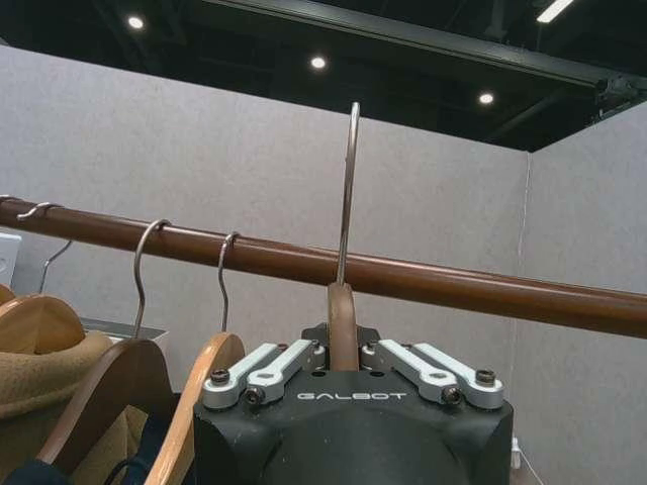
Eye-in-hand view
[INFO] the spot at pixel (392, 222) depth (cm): 194
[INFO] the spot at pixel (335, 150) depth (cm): 193
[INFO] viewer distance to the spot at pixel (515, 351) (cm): 184
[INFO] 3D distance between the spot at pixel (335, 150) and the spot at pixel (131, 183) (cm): 97
